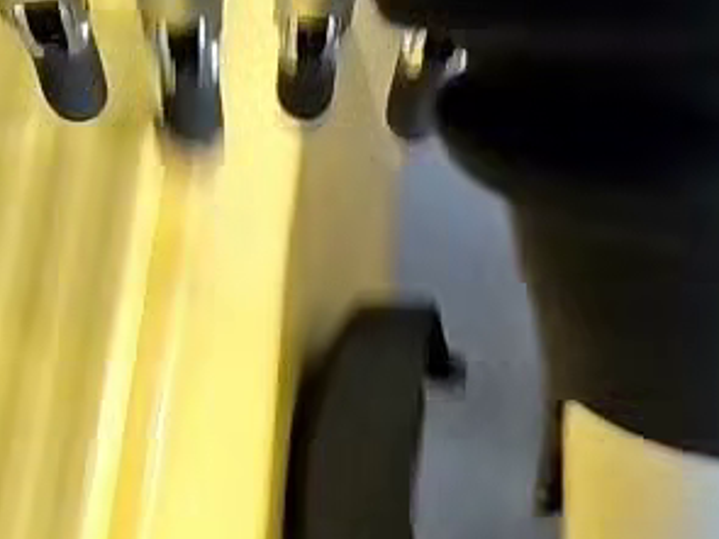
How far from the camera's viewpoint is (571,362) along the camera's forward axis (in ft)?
0.27

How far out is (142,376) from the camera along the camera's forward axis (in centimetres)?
14.1

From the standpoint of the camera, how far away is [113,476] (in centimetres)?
13.3

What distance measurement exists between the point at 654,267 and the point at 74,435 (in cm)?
10.1

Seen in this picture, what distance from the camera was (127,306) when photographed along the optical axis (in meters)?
0.14

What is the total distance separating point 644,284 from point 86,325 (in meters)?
0.10

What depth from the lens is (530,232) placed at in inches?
2.79

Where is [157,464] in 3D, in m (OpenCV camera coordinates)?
(-0.039, 0.038, 0.143)

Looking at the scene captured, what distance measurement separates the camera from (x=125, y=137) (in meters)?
0.14

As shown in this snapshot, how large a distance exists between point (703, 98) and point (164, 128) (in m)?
0.10

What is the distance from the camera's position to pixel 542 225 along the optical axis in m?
0.07

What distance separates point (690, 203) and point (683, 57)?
0.01 m

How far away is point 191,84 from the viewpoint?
134 millimetres

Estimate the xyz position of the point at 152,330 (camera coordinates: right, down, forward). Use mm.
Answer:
(-41, 12, 146)

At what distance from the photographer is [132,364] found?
13.8 cm

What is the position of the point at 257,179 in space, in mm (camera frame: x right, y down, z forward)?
(-27, -24, 198)
